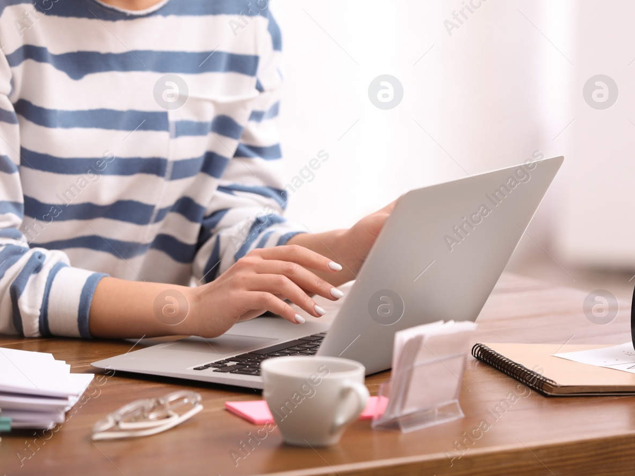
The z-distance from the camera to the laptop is 0.98 m.
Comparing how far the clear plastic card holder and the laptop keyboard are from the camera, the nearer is the clear plastic card holder.
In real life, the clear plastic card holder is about 0.09 m long.
